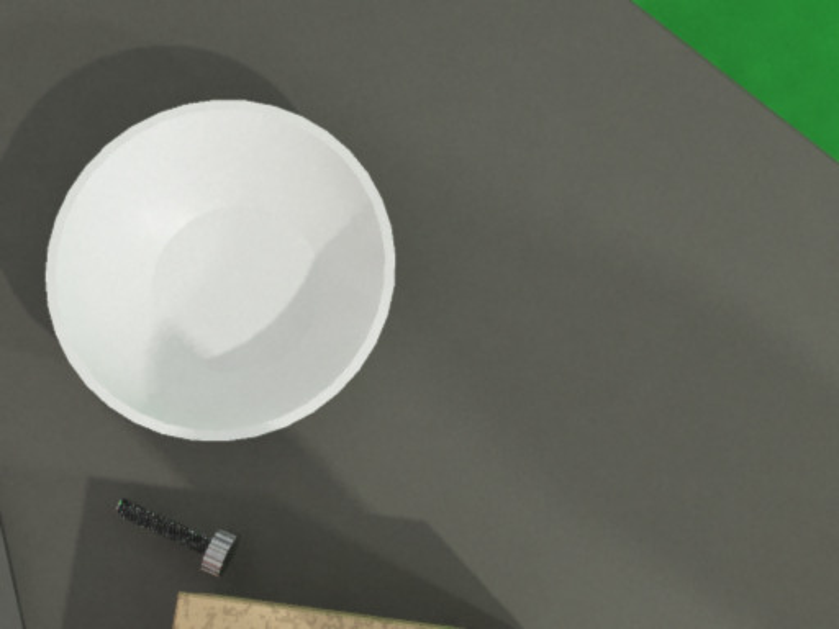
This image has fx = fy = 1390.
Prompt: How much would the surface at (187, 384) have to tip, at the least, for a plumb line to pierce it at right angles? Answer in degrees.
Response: 43 degrees.

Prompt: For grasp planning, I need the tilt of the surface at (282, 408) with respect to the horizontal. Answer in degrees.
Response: 63 degrees.

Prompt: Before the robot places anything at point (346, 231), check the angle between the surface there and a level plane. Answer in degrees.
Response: 51 degrees.

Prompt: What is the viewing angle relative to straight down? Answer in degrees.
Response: 12 degrees.

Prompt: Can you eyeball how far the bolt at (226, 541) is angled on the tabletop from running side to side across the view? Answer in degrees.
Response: 24 degrees.

